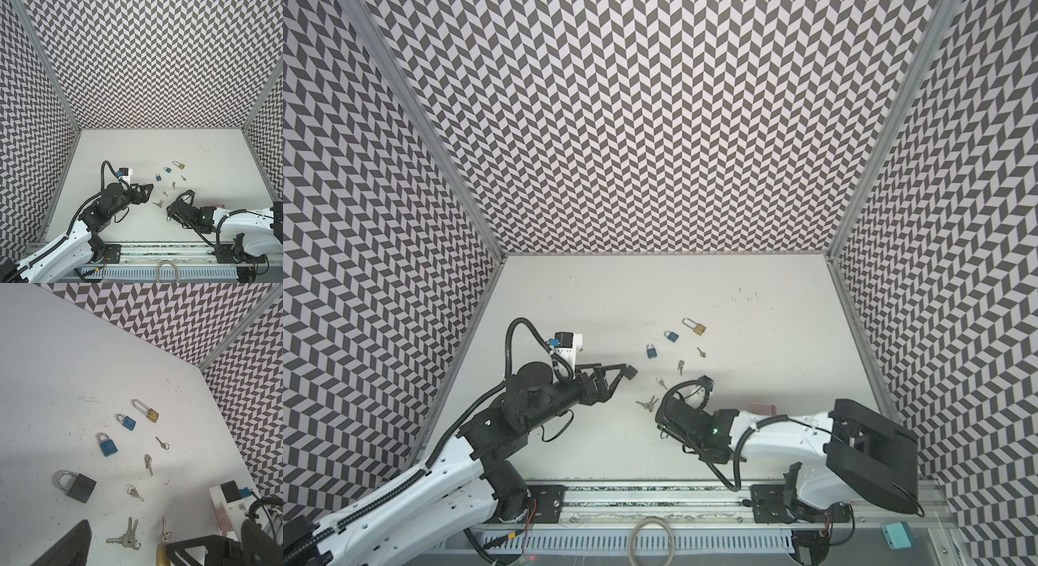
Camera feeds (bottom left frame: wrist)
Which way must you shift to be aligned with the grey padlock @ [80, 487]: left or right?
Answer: left
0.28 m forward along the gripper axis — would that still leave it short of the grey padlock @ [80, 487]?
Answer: no
